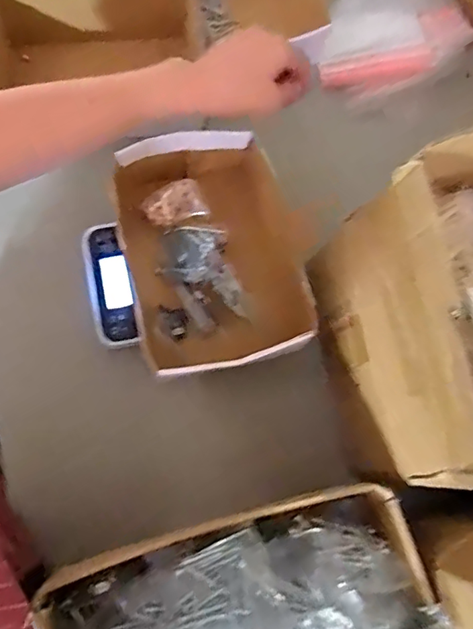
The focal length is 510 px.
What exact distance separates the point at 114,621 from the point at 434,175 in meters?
0.46

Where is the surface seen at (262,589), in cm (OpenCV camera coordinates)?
(1.8, 20.7, 40.4)

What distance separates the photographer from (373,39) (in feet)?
2.30

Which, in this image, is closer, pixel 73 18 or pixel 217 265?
pixel 217 265

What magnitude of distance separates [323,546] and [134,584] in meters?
0.16

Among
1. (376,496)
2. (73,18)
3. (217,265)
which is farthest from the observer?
(73,18)

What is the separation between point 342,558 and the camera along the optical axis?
0.43 meters

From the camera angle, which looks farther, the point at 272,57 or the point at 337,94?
the point at 337,94

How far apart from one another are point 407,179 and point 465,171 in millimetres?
113

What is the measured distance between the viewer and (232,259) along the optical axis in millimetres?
581

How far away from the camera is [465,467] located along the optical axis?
15.27 inches

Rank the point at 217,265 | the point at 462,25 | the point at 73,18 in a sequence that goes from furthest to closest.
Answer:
the point at 462,25 → the point at 73,18 → the point at 217,265

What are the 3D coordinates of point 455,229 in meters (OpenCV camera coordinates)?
(0.193, -0.078, 0.472)

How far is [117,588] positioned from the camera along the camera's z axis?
42.0 centimetres

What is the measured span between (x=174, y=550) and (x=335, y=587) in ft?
0.40

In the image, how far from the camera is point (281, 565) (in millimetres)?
421

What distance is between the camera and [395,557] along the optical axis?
1.446ft

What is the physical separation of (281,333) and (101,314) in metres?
0.20

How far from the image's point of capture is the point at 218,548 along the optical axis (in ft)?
1.35

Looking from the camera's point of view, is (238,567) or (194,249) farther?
(194,249)

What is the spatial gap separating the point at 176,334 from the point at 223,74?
0.836ft

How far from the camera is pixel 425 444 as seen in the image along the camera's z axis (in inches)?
16.81

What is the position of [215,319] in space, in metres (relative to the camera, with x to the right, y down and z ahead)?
(-0.023, 0.004, 0.530)
